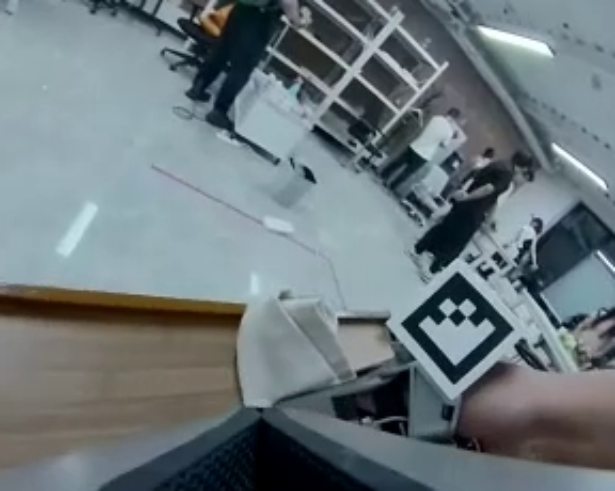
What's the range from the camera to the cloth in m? 0.28 metres
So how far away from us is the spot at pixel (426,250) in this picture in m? 3.86 metres
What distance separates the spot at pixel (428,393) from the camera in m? 0.20 metres
